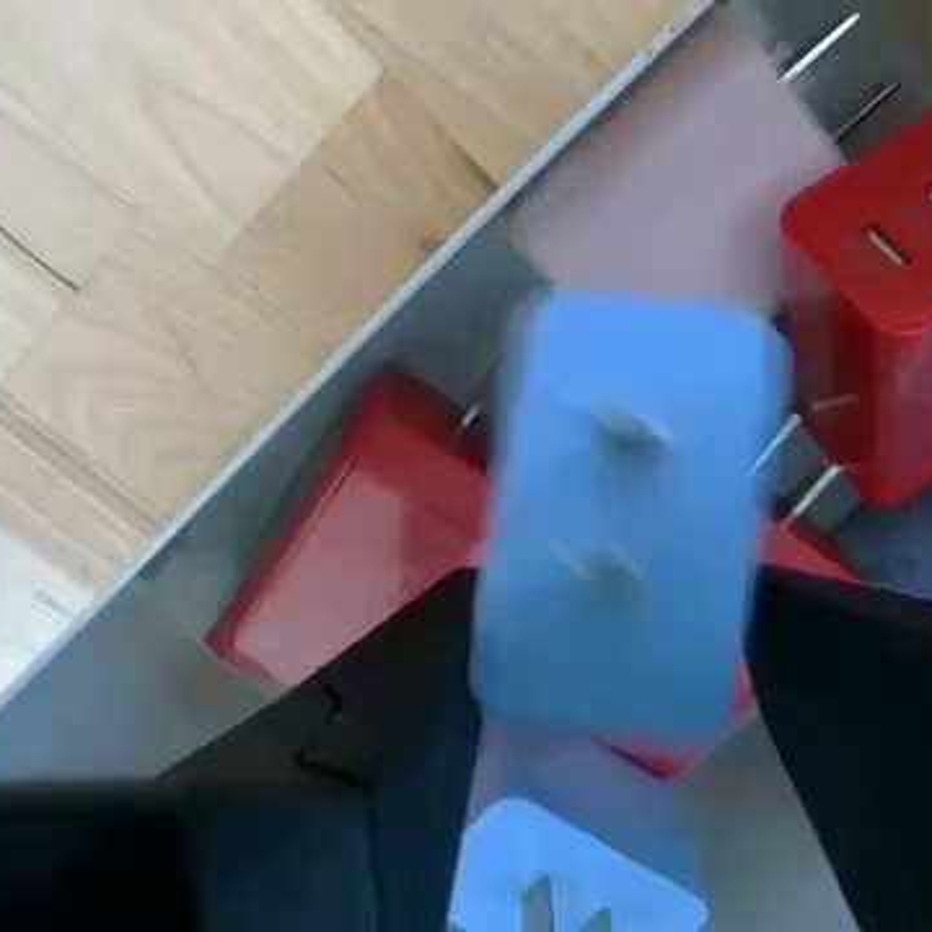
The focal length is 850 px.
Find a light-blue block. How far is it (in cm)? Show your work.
Location: (648, 376)
Edge pixels: (599, 731), (657, 299)
Size in the image = √((657 - 599)² + (731 - 299)²) = 436 px
Physical size ≈ 4.5 cm
Depth = focal length · physical size / size in the image = 850 · 4.5 / 436 = 8.8 cm
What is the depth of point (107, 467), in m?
0.167
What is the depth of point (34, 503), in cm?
16.9
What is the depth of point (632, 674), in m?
0.087
